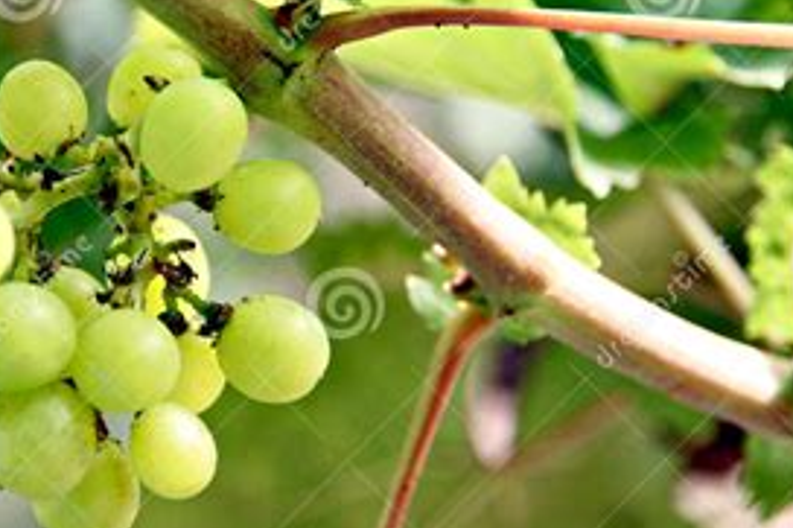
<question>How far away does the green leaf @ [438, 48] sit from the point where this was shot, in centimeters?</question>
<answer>50.9</answer>
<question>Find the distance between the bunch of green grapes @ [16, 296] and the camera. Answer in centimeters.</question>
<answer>39.1</answer>
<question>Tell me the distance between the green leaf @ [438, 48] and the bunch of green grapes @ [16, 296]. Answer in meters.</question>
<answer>0.144</answer>
